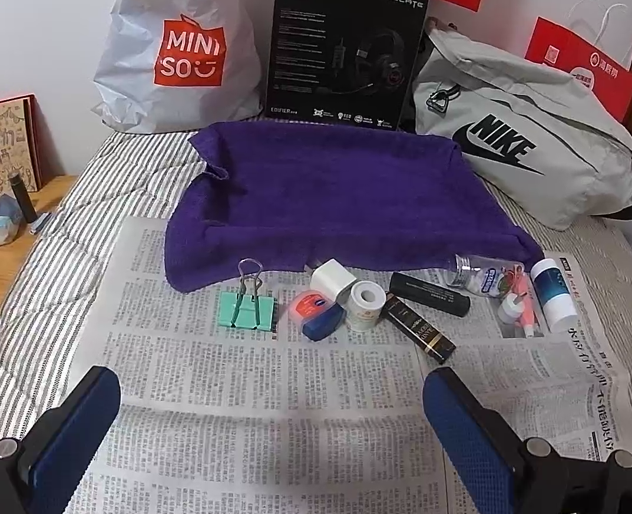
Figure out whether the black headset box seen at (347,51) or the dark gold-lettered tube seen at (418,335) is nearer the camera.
the dark gold-lettered tube
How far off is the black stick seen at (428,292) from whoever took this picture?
approx. 0.315 m
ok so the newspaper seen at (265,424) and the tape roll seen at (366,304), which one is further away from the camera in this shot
the tape roll
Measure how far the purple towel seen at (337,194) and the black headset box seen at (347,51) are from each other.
approx. 0.227 m
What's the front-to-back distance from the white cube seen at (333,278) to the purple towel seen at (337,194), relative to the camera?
approx. 0.112 m
